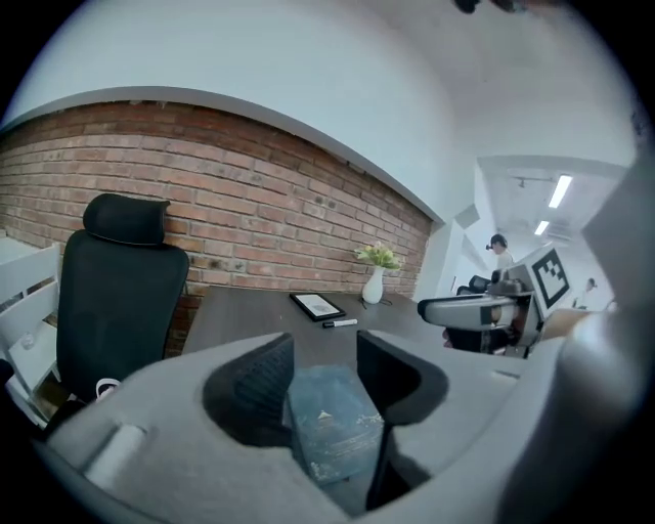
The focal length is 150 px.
farther from camera: the spot at pixel (273,155) or the spot at pixel (226,167)? -> spot at pixel (273,155)
Give me the range from the camera to the spot at pixel (367,179). In cm, please. -> 79.4
Note to self: check how much farther the spot at pixel (366,231) is from the camera than the spot at pixel (311,359). In cm, please. -> 54.7
The spot at pixel (438,275): more than 66 cm from the lens or not? (yes/no) -> Yes
Depth to the spot at pixel (247,125), please. In cm, please. -> 45.9
need distance the spot at pixel (273,155) to the spot at pixel (367,179)
In cm, please. -> 51.3
